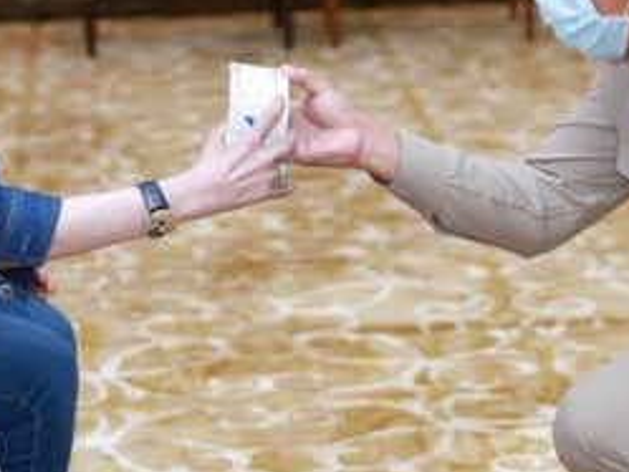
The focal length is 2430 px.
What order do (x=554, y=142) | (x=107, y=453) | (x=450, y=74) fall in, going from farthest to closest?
1. (x=450, y=74)
2. (x=107, y=453)
3. (x=554, y=142)

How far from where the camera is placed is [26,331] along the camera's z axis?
120 inches

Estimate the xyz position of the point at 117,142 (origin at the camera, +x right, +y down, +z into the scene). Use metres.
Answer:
(-0.57, -0.27, 7.01)

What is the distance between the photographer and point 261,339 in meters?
5.15

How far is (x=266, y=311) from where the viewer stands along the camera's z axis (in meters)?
5.36

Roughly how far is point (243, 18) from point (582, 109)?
6.05 meters

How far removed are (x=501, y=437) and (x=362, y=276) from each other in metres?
1.25

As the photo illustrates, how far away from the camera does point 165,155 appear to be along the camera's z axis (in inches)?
269

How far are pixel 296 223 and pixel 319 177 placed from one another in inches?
21.0

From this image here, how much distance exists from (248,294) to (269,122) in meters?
2.47

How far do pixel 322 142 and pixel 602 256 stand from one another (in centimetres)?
252

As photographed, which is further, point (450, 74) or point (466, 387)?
point (450, 74)

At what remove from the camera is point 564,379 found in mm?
4782

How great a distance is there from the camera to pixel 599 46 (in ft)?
10.1

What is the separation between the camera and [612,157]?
340 centimetres

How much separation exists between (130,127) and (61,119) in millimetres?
290

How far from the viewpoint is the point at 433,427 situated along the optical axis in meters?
4.52

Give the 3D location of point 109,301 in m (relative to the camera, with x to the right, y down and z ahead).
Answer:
(-0.46, 0.15, 5.47)

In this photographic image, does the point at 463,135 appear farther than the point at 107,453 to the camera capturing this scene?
Yes

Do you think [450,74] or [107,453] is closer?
[107,453]

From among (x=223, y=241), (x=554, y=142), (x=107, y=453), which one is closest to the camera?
(x=554, y=142)

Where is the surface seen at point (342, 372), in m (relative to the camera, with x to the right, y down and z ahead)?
(0.06, 0.27, 4.90)

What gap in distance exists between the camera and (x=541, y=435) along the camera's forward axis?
14.6 feet
